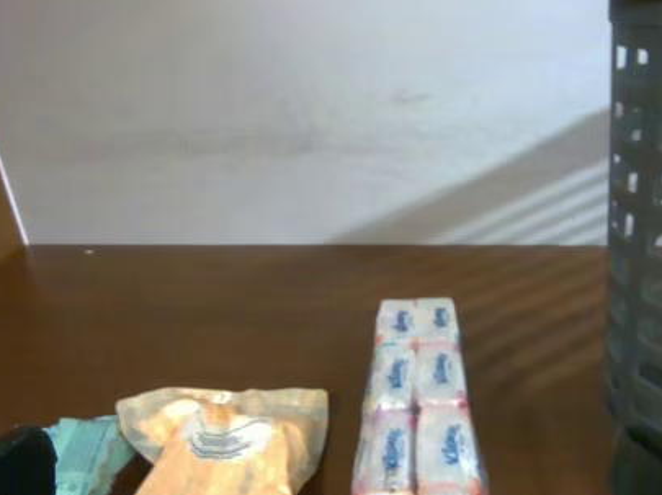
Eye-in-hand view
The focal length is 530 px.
Teleop check: in the wrist view, should I jog up or down to line up with the long Kleenex tissue pack seen at <420, 487>, and how far? Tell me briefly. Answer: 12.2cm down in the wrist view.
Forward gap along the approach axis between gripper tips and the long Kleenex tissue pack seen at <420, 487>? Tell me briefly. Answer: 9.9cm or so.
Does the long Kleenex tissue pack seen at <420, 487> appear on the left or right relative to the tool tip? Tell me briefly. Answer: Should be right.
